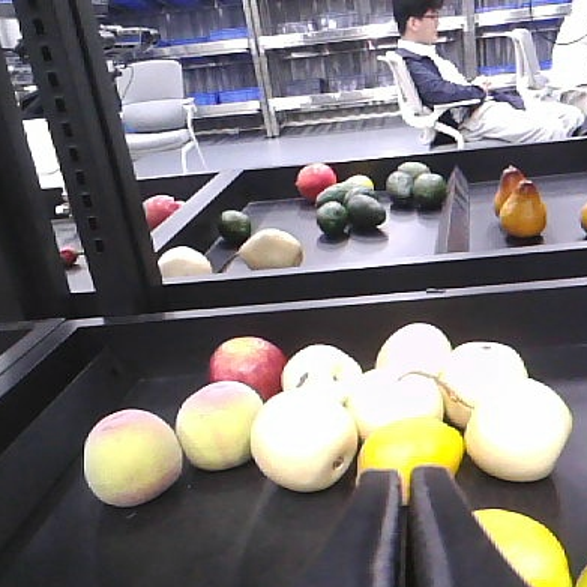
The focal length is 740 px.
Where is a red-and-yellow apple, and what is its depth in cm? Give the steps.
Position in the image: (134, 451)
Opposite edges: (114, 414), (147, 501)
Size in the image = √((147 − 114)² + (501 − 414)²) = 93 px
Physical size ≈ 7.7 cm
Distance from the camera = focal length × physical size / size in the image = 740 × 7.7 / 93 = 61.3 cm
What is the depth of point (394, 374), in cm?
64.3
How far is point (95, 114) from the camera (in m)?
0.784
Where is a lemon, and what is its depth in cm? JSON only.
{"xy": [527, 544], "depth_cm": 44.0}
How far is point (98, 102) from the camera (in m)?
0.789
